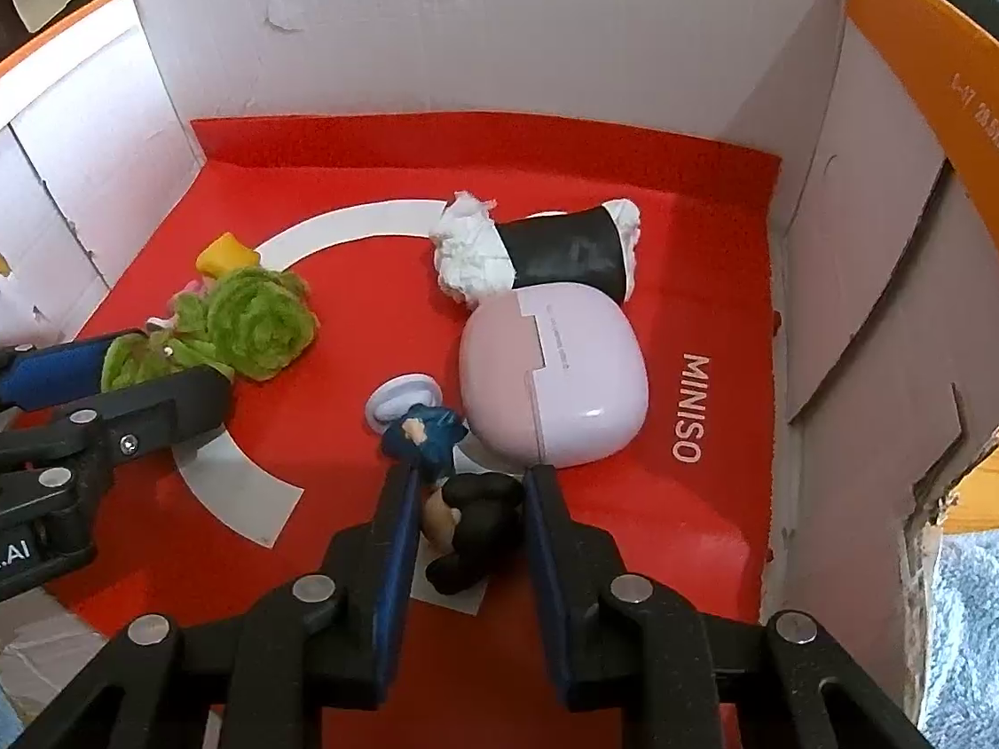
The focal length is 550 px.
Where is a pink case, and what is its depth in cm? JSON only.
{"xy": [552, 360], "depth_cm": 12.5}
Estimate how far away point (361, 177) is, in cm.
21.8
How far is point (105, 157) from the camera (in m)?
0.189
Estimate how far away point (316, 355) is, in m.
0.166
